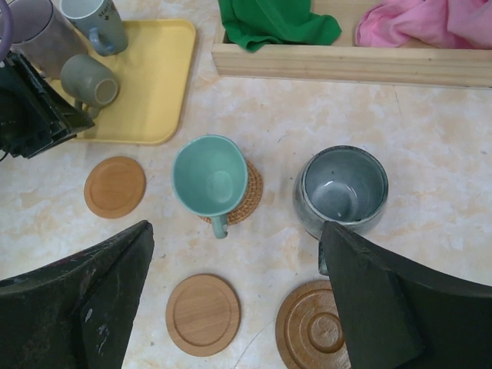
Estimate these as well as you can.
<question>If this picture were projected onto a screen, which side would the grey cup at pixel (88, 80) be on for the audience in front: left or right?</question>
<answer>Left</answer>
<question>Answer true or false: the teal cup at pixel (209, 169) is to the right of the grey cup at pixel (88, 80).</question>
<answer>True</answer>
